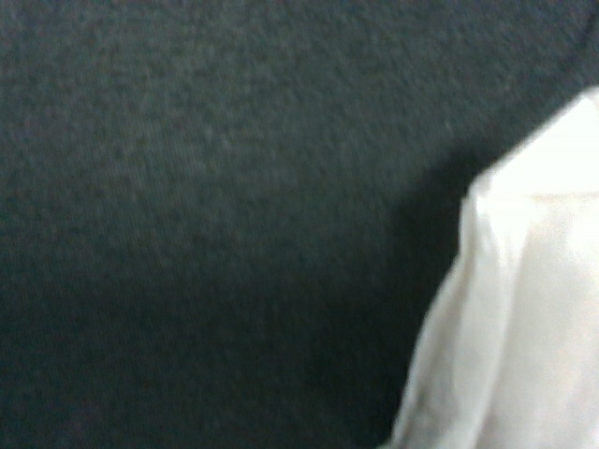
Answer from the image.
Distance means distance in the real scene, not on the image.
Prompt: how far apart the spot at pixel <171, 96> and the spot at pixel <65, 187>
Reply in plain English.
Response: They're about 2.1 cm apart.

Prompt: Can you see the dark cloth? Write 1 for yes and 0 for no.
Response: 1

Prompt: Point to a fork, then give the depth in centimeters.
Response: The camera can't see the fork from here.

